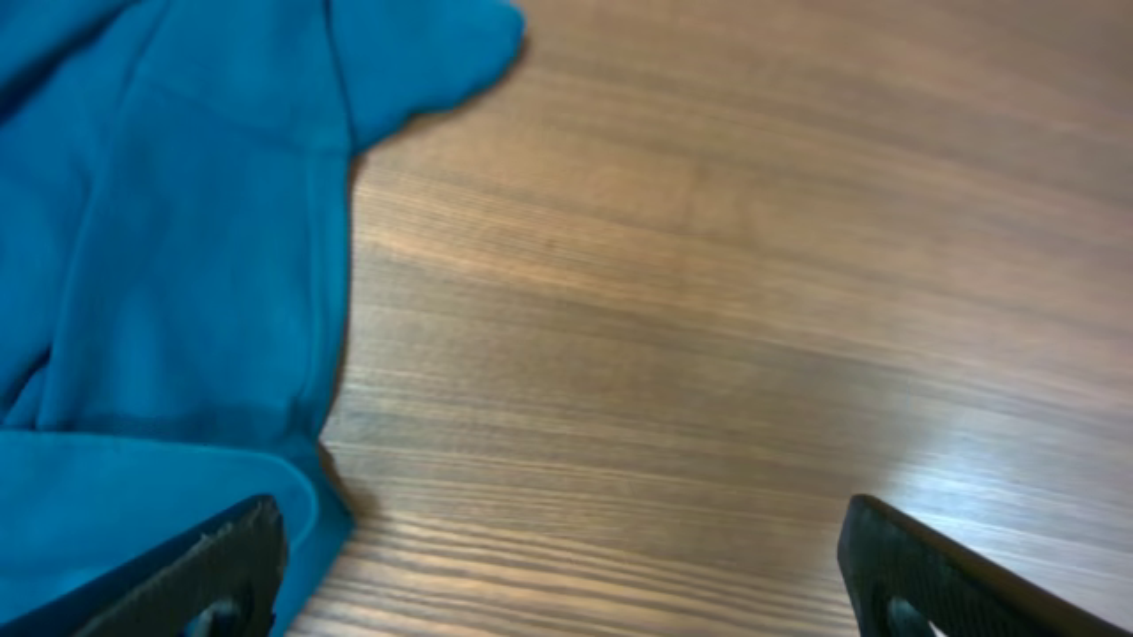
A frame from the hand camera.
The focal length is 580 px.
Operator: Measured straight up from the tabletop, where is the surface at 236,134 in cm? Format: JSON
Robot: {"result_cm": 2.4}
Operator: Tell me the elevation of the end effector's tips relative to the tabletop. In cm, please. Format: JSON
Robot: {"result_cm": 18.1}
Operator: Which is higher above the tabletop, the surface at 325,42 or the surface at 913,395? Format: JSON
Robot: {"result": "surface at 325,42"}
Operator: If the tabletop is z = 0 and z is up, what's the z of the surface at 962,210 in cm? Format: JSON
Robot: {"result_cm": 0.0}
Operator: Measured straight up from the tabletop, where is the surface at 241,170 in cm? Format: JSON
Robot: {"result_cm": 2.0}
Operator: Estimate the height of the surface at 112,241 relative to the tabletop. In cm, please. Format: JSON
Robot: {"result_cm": 2.9}
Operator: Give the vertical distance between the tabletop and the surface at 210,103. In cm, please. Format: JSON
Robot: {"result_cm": 3.1}
